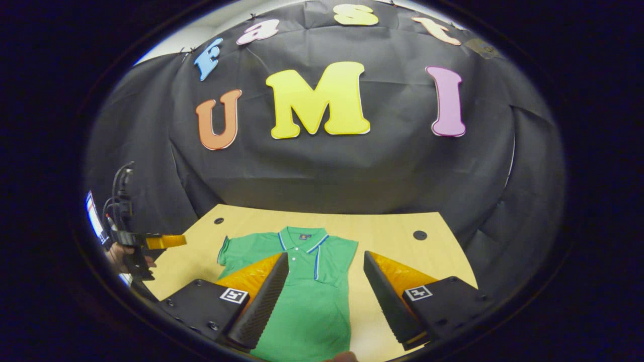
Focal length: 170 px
**What is the depth value of the spot at pixel 335,297? Roughly is fine.**
0.31 meters.

**Depth of the shirt at 302,291 from the viewer? Roughly is fine.**
0.33 meters.

**How far is the spot at pixel 284,143 from where the picture was taken? Roughly is fine.**
0.55 meters.

**Can you see whether the spot at pixel 342,249 or the spot at pixel 363,223 is farther from the camera?**
The spot at pixel 363,223.

**Please tell me the depth of the spot at pixel 423,239 as seen from the camera. Roughly is fine.**
0.45 meters.

**How far away from the viewer does the spot at pixel 252,112 sit? Roughly is fine.**
0.51 meters.

**please estimate depth for the spot at pixel 218,84
Roughly is fine.**
0.46 meters.

